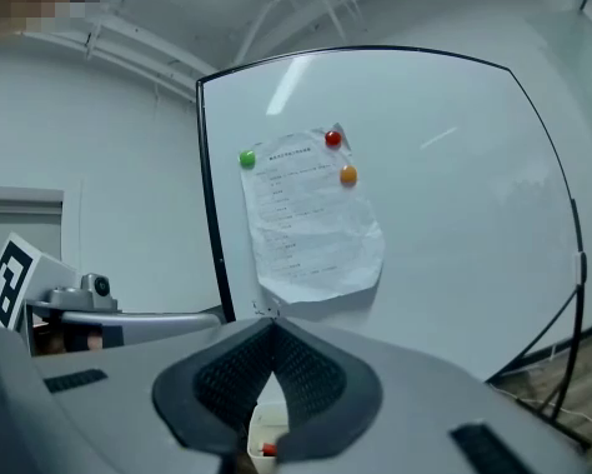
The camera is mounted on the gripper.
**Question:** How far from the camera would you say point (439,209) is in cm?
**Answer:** 32.0

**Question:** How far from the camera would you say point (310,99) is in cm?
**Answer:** 32.3

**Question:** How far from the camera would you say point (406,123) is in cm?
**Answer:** 32.2

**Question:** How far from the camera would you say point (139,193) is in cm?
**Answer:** 90.4

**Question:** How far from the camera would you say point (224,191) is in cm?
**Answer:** 32.1

